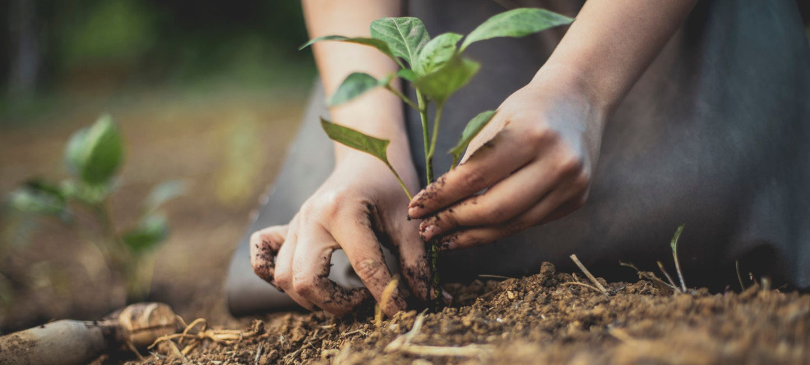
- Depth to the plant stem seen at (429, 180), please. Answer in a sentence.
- The image puts the plant stem seen at (429, 180) at a depth of 0.427 metres.
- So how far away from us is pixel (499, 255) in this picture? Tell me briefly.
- Pixel (499, 255) is at a depth of 0.599 metres.
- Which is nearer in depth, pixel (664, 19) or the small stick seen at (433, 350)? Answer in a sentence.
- In this photo, of pixel (664, 19) and the small stick seen at (433, 350), the one closer to the camera is the small stick seen at (433, 350).
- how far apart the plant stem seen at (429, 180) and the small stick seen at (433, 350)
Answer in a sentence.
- The Euclidean distance from the plant stem seen at (429, 180) to the small stick seen at (433, 350) measures 0.123 metres.
